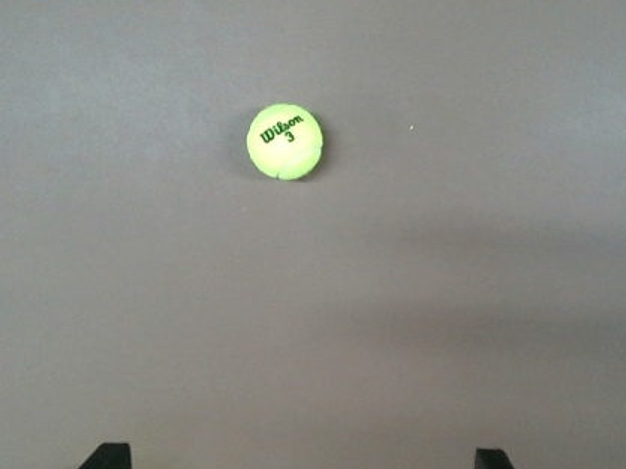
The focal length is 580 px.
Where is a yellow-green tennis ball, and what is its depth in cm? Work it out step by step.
Pixel: (283, 138)
Edge pixels: (247, 141), (322, 141)
Size in the image = 322 - 247 = 75 px
True size ~ 6.7 cm
Depth = focal length * true size / size in the image = 580 * 6.7 / 75 = 51.8 cm
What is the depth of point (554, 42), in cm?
55.9
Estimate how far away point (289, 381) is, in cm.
61.4
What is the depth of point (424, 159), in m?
0.576
